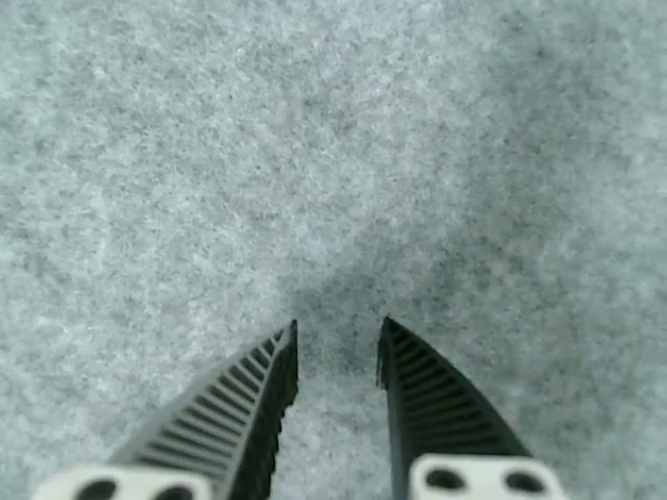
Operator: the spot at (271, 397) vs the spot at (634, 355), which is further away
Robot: the spot at (634, 355)
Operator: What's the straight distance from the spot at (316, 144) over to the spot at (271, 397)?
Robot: 2.6 inches
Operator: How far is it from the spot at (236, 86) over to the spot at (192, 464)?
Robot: 3.5 inches
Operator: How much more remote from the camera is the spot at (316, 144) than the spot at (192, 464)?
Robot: 2.0 inches
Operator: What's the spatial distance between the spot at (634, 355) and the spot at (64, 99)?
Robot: 6.9 inches
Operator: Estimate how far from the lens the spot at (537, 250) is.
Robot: 5.4 inches
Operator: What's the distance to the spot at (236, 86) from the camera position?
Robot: 4.9 inches
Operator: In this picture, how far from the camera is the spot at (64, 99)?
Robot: 4.8 inches
